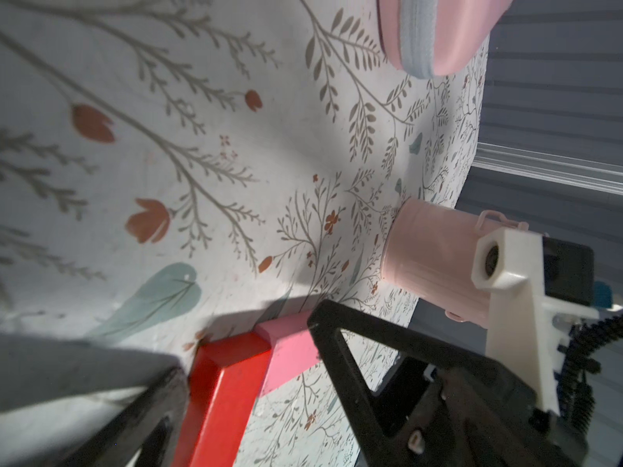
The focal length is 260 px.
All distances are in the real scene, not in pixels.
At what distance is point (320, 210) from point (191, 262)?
71 mm

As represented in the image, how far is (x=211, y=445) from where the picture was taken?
101 millimetres

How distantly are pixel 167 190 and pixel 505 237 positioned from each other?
15.1 centimetres

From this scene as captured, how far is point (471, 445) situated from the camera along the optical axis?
0.263 feet

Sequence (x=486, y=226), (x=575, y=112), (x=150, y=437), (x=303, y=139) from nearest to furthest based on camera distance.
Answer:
(x=150, y=437) < (x=303, y=139) < (x=486, y=226) < (x=575, y=112)

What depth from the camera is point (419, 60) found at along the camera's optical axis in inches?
4.68

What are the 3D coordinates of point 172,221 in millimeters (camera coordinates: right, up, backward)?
(-40, 3, -77)

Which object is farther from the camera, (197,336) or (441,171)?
(441,171)

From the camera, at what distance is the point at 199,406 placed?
95 mm

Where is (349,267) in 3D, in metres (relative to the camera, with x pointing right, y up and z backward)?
(0.029, -0.024, -0.194)

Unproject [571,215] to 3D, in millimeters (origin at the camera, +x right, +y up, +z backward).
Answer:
(511, 34, -498)

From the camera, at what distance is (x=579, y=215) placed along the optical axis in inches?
19.33

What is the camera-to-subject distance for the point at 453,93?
0.897 ft

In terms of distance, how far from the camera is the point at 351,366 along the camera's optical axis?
0.12 m

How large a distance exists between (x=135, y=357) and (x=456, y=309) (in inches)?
9.08

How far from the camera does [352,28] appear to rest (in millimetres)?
113

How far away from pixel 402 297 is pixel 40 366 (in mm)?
395

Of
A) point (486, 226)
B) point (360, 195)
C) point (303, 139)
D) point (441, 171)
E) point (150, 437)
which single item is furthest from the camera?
point (441, 171)

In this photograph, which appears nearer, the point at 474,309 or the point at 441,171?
the point at 474,309

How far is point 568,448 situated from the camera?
83 mm

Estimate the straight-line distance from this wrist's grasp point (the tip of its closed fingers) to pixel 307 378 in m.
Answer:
0.11

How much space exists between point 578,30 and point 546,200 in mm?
312

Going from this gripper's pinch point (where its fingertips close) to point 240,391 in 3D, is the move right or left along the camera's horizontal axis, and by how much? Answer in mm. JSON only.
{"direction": "left", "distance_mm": 31}

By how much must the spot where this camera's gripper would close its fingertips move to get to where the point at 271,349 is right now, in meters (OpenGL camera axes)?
(-0.020, 0.003, -0.019)

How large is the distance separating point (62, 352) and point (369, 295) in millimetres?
227

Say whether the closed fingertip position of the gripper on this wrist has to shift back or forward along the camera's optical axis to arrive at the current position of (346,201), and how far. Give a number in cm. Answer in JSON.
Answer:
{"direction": "forward", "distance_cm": 6.3}

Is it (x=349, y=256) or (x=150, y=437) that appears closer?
(x=150, y=437)
